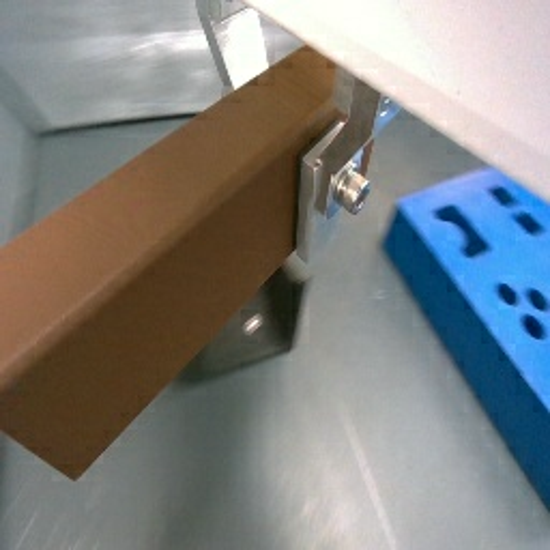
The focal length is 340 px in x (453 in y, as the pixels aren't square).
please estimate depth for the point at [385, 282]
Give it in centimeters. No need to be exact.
34 cm.
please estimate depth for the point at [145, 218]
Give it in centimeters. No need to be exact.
9 cm.
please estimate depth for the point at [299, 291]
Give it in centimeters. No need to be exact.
25 cm.
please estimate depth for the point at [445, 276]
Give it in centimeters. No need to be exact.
29 cm.
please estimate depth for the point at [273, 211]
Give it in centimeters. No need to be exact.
12 cm.
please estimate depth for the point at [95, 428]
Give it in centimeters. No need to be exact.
10 cm.
